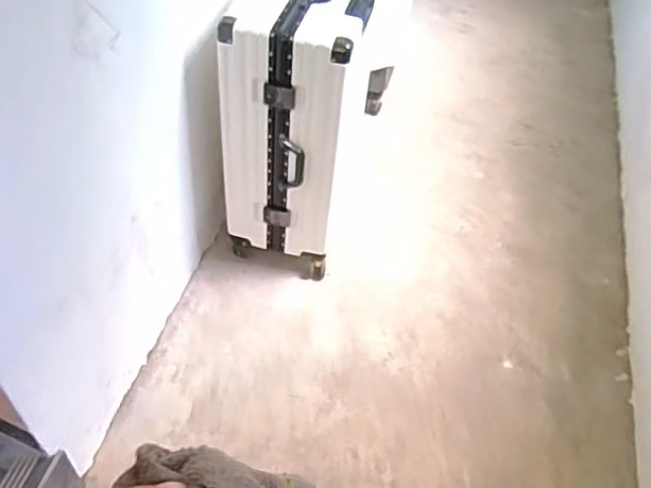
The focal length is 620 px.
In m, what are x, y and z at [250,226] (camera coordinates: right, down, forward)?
(-0.206, -0.045, 1.681)

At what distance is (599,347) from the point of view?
5.361 feet

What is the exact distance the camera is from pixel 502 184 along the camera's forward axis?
6.799ft

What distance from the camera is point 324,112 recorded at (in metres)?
1.39

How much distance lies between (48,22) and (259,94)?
55.1 cm

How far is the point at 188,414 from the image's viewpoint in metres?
1.44

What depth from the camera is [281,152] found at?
1.49m

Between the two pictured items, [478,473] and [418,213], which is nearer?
[478,473]

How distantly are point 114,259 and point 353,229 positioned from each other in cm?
78.3

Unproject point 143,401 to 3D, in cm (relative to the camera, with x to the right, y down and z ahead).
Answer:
(-43.5, 37.6, 143.5)

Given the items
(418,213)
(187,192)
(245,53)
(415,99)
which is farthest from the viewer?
(415,99)

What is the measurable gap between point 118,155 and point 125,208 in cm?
12.2

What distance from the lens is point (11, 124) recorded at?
86.7cm

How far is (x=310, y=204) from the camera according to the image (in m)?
1.60

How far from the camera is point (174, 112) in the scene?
1.38 m

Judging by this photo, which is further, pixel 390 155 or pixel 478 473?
pixel 390 155

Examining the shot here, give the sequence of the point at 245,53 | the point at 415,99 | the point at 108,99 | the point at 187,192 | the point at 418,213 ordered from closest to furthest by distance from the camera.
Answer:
the point at 108,99 → the point at 245,53 → the point at 187,192 → the point at 418,213 → the point at 415,99

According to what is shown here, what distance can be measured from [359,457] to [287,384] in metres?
0.26

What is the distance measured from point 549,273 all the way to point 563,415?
466mm

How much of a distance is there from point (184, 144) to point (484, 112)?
123.6cm

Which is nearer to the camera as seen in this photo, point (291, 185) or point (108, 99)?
point (108, 99)

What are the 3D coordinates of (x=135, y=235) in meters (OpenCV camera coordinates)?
(-0.413, -0.018, 1.328)

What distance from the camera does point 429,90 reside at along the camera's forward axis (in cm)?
230.1
